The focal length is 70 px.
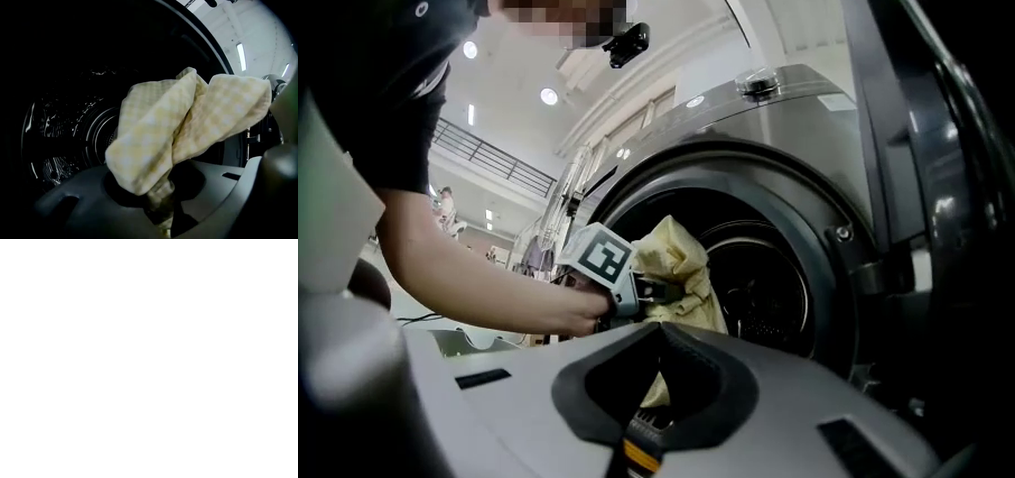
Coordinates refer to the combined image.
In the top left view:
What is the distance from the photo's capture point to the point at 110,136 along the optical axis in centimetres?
37.1

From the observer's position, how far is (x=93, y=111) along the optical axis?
1.000 feet

